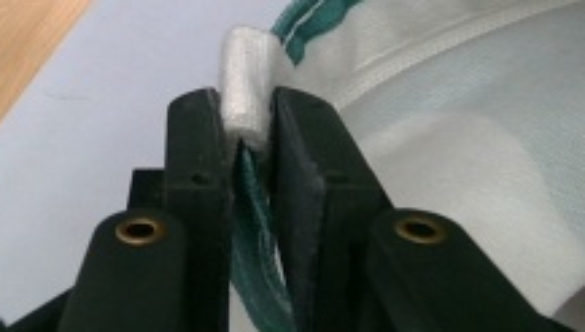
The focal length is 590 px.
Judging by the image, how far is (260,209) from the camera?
9.7cm

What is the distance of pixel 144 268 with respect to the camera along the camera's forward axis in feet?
0.212

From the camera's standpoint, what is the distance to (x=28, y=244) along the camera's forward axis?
0.260 meters

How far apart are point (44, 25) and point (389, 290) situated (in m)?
0.333

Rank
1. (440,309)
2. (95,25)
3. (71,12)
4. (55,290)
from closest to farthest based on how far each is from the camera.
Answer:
(440,309) < (55,290) < (95,25) < (71,12)

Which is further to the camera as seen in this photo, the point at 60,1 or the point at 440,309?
the point at 60,1

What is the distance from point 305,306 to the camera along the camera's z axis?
0.277ft

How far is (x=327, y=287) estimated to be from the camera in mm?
83

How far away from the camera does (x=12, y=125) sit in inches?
11.33

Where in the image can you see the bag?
(535, 90)

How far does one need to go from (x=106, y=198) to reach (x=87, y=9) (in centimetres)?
11.9

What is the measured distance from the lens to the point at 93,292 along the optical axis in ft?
0.199

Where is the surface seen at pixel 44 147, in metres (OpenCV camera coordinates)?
(-0.125, -0.009, 0.280)

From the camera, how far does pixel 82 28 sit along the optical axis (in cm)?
30.9

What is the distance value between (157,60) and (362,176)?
23.4 cm

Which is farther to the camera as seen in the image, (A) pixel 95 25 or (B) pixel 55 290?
(A) pixel 95 25

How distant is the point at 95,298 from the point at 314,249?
0.031 meters

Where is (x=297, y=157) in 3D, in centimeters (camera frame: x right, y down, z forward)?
(0.0, -0.1, 8.7)
